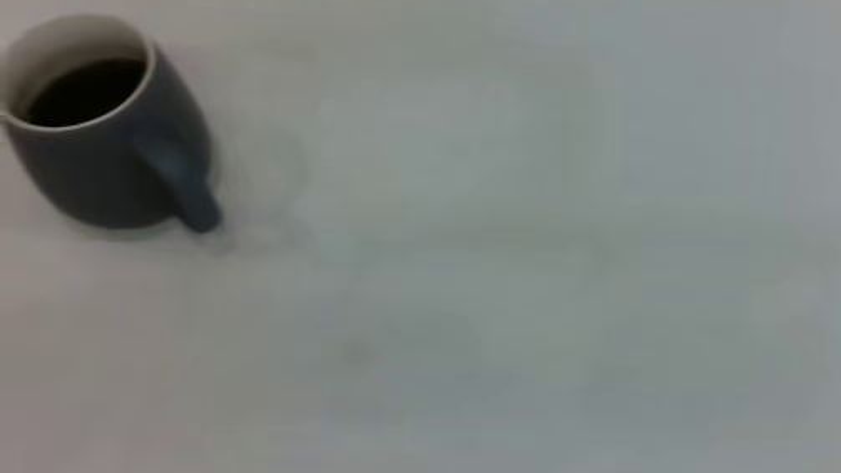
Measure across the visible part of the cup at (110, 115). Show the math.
True span ≈ 11.1 cm
Opposite edges: (110, 19), (110, 228)
Span in the image = 228 - 19 = 209 px
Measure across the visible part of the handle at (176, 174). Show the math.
True span ≈ 6.1 cm
Opposite edges: (151, 136), (212, 228)
Span in the image = sqrt((212 - 151)^2 + (228 - 136)^2) = 110 px
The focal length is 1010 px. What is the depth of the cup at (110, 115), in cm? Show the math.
Distance from the camera = focal length * true span / span in the image = 1010 * 11.1 / 209 = 53.6 cm
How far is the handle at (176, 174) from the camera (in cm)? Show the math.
Distance from the camera = focal length * true span / span in the image = 1010 * 6.1 / 110 = 56.0 cm
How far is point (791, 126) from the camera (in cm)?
60.7
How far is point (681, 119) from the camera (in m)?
0.608
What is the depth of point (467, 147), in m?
0.596
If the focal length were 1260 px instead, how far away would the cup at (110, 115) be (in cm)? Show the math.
Distance from the camera = focal length * true span / span in the image = 1260 * 11.1 / 209 = 66.9 cm
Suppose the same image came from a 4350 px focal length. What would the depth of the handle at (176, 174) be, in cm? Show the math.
Distance from the camera = focal length * true span / span in the image = 4350 * 6.1 / 110 = 241.2 cm
